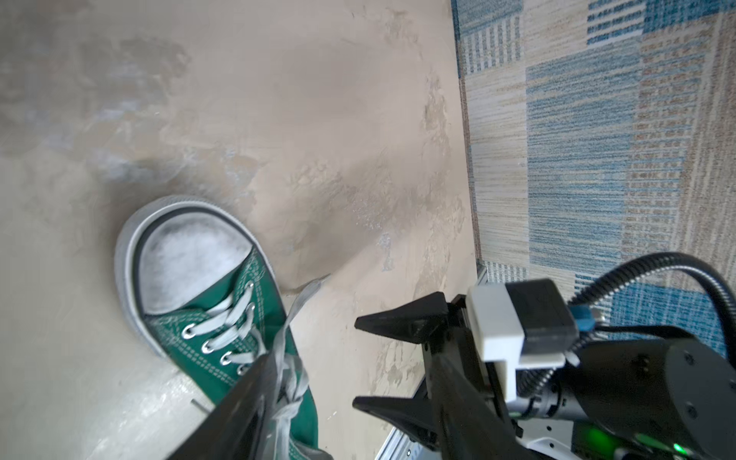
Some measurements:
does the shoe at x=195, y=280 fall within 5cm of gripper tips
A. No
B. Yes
A
